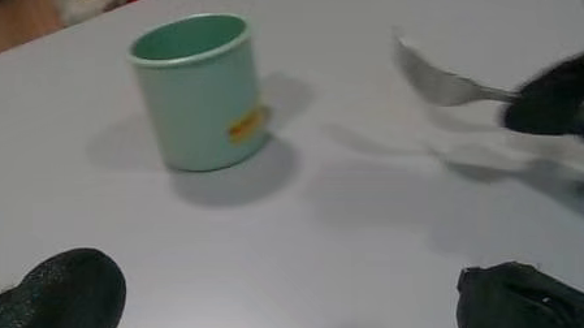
Please determine how far apart the mug at (x=198, y=87) and the fork at (x=441, y=82) are. Roughly is fine.
14 cm

What is the distance between the camera and the fork at (x=441, y=82)? Roughly is fine.
31 cm

How long is the mug at (x=198, y=87), as best you can tell? Roughly is fine.
11 cm

